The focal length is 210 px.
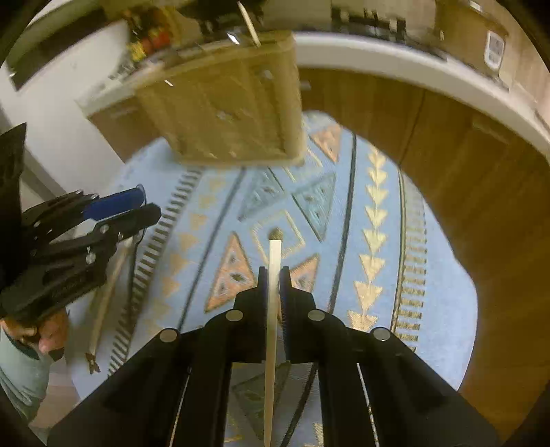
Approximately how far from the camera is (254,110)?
0.644ft

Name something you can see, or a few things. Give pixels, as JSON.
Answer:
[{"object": "pale wooden chopstick", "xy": [272, 291]}]

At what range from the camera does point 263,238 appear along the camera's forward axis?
215 mm

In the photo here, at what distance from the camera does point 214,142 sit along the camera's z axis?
0.806 ft

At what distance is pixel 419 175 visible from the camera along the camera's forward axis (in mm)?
457

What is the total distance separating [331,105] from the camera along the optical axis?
14.64 inches

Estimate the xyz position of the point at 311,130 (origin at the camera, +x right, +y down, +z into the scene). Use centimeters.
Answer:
(5.5, -13.6, 28.5)

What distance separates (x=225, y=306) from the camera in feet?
0.613

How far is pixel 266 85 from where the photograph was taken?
0.551ft

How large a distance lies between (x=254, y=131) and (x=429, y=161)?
455mm

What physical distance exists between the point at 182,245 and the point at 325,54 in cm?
37.0

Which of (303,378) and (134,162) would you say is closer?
(303,378)

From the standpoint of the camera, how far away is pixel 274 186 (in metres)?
0.244

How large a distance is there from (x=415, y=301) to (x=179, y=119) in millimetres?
323

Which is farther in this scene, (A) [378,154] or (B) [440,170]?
(B) [440,170]

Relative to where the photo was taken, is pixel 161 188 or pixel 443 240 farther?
pixel 161 188

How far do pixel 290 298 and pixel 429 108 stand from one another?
0.457 metres

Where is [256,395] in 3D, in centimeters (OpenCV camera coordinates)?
(-1.5, 15.1, 14.1)
